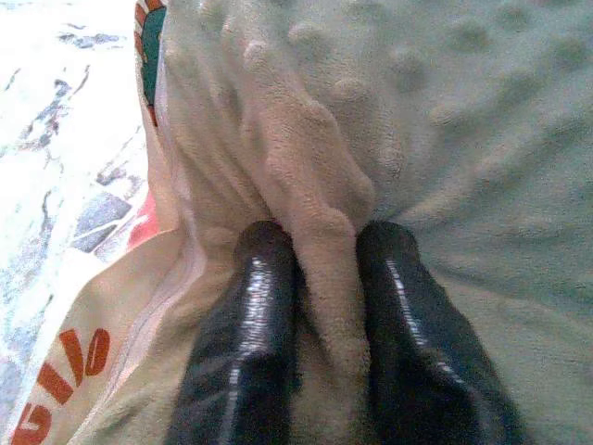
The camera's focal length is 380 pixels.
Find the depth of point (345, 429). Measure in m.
~0.065 m

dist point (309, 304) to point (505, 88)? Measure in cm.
~7.0 cm

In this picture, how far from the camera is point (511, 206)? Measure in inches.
~3.6 in

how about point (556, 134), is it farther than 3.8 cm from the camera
yes

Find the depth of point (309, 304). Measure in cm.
~7.0 cm

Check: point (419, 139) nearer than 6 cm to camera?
no

